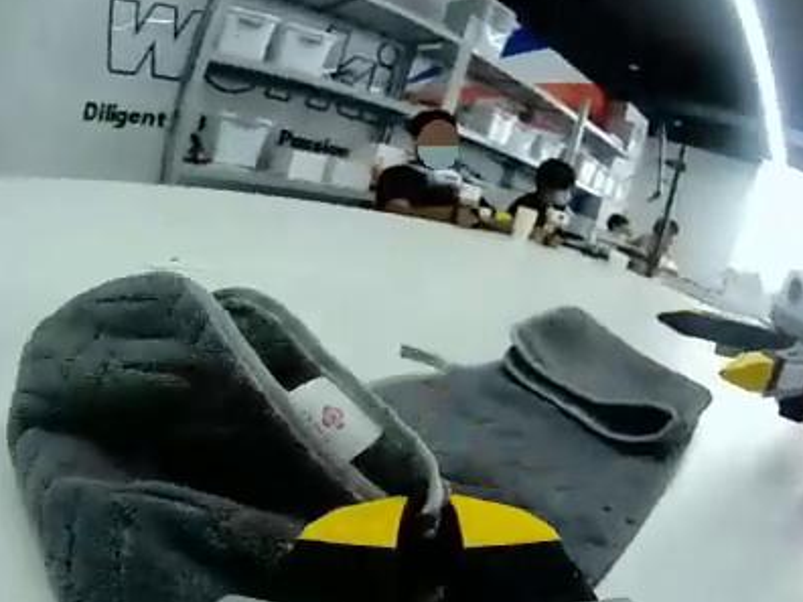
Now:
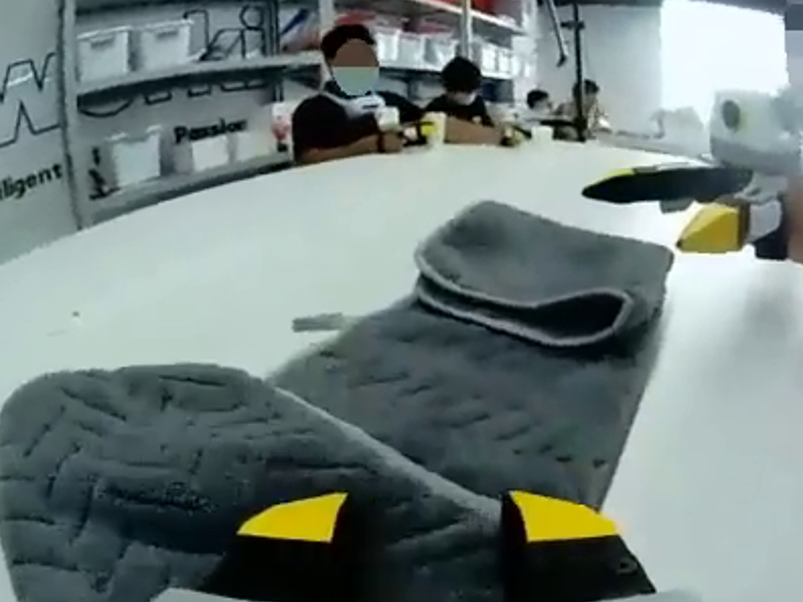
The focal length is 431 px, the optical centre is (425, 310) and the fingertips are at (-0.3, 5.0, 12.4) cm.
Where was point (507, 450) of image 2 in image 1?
[557, 499]
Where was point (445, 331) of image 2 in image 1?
[522, 398]
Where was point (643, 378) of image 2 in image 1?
[668, 479]
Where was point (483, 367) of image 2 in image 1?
[547, 435]
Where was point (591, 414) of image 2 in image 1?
[629, 491]
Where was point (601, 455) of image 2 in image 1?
[632, 517]
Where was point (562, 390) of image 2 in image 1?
[606, 469]
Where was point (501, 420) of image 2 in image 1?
[555, 477]
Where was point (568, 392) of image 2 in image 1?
[610, 472]
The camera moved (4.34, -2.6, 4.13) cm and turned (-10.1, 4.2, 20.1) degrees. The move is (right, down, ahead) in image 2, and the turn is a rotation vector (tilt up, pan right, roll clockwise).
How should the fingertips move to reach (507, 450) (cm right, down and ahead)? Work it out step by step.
Match in image 1: (557, 499)
Lens distortion: too large to triangulate
Depth by eye ≈ 16.1 cm
Right of the camera ≈ 3.3 cm
Down from the camera ≈ 5.5 cm
From the fingertips = (right, down, depth) - fingertips = (3.3, 5.5, 16.1) - (-0.3, 5.0, 12.4) = (3.6, 0.5, 3.7) cm
Between the fingers? no
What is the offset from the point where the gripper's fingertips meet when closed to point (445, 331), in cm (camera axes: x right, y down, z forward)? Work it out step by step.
Match in image 1: (522, 398)
Lens distortion: too large to triangulate
Depth by eye ≈ 24.6 cm
Right of the camera = (x - centre x) * depth / focal length = (445 - 425) * 24.6 / 431 = 1.1 cm
Down from the camera = (y - centre y) * depth / focal length = (331 - 310) * 24.6 / 431 = 1.2 cm
From the fingertips = (right, down, depth) - fingertips = (1.1, 1.2, 24.6) - (-0.3, 5.0, 12.4) = (1.4, -3.8, 12.2) cm
Between the fingers? no
